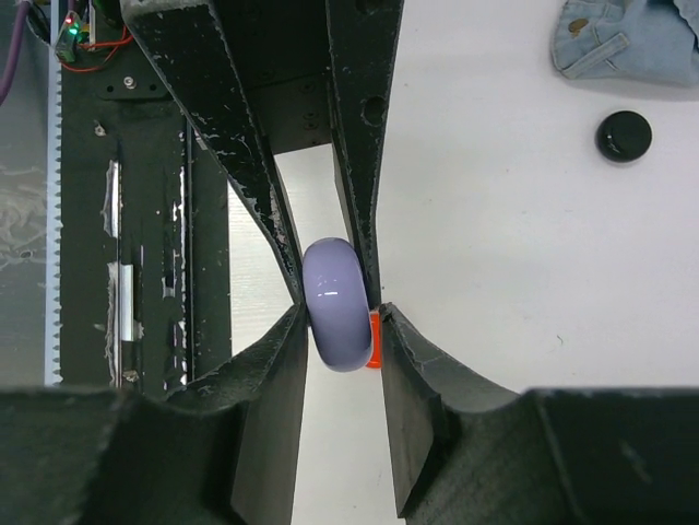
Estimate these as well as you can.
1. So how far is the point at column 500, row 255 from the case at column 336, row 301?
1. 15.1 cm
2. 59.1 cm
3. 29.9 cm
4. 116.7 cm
3.
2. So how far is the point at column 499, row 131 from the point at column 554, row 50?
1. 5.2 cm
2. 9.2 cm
2.
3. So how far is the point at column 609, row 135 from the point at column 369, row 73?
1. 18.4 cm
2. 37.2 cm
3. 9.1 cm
2.
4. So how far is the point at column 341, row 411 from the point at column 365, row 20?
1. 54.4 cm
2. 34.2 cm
2.
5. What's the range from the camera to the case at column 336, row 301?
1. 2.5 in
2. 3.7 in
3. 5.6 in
3.
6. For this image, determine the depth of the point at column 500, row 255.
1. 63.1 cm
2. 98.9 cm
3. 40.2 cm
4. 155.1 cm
3.
